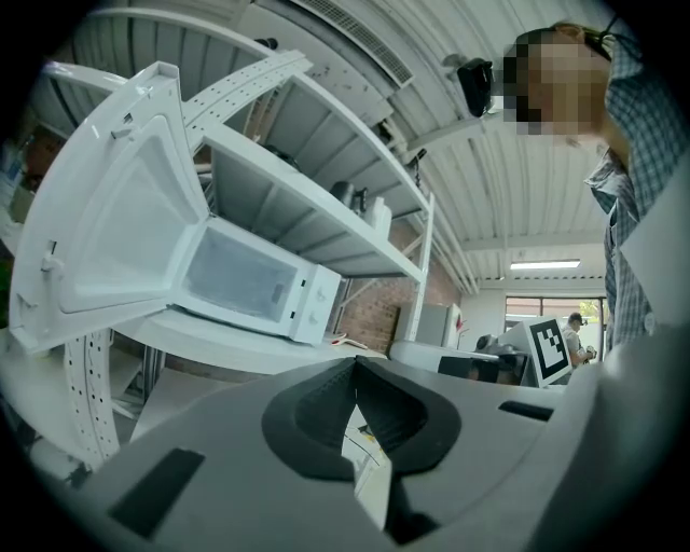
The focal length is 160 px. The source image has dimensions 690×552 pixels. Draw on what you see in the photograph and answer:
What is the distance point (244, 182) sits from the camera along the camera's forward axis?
41.5 cm

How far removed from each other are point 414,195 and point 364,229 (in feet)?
1.49

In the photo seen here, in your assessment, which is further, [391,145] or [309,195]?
[391,145]

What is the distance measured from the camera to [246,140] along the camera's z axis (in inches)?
11.15

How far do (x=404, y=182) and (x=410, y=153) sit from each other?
77.9 centimetres

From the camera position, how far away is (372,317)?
1.54 metres

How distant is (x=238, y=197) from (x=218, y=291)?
37.4cm

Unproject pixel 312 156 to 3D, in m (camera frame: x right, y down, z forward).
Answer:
(-0.199, -0.610, 0.713)

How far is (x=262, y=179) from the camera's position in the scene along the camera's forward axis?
1.275 ft

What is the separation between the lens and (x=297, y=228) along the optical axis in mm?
633

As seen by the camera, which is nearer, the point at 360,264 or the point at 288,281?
the point at 288,281

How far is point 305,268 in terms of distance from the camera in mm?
529

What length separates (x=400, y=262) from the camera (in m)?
0.67

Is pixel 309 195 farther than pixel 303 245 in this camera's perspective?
No

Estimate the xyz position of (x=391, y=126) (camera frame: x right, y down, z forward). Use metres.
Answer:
(0.327, -1.200, 1.015)

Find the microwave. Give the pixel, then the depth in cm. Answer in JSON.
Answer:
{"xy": [258, 281], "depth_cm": 64.6}

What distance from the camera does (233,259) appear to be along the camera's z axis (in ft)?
1.90

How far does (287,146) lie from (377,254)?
2.368 feet
